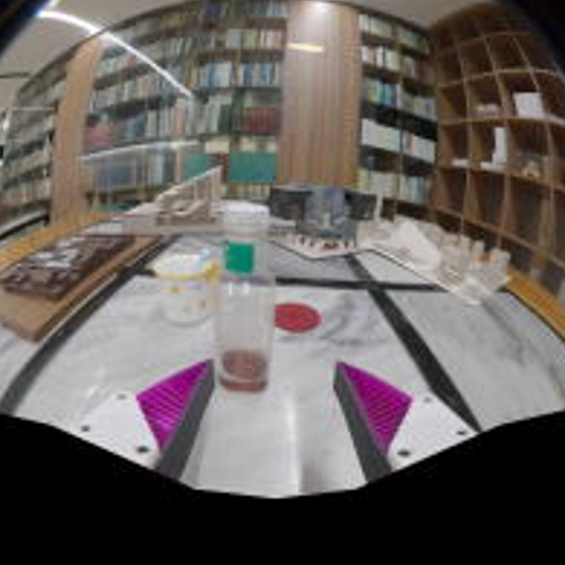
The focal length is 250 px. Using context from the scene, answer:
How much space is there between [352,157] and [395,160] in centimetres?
55.5

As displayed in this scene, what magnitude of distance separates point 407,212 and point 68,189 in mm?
4173

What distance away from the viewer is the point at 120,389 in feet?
0.791

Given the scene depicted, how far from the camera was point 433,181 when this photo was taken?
2.266 m

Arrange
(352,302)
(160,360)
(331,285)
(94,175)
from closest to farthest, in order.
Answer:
(160,360) < (352,302) < (331,285) < (94,175)

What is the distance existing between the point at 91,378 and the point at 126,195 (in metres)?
2.698

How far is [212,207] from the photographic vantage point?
34.78 inches

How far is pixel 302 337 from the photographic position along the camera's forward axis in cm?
38.8

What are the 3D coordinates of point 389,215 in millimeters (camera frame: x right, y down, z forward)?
(1152, -699, 2476)

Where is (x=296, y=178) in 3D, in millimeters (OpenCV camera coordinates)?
(137, -949, 2177)

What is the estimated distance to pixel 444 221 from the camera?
2.393m

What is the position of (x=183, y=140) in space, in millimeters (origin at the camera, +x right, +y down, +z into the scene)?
(-944, -1354, 2023)

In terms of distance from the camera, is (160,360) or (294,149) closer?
(160,360)

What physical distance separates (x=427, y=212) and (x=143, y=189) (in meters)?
3.141

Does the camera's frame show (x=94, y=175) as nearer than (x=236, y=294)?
No

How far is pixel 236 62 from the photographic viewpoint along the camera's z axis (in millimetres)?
1674

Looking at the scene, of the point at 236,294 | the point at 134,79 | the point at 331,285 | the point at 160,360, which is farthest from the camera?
the point at 134,79

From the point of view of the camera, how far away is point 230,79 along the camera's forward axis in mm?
1755

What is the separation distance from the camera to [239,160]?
2136 millimetres

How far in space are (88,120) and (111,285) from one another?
2.902 meters

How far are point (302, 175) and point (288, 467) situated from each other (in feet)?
7.522

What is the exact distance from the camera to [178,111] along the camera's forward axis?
1.877 metres

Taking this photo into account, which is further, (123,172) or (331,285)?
(123,172)
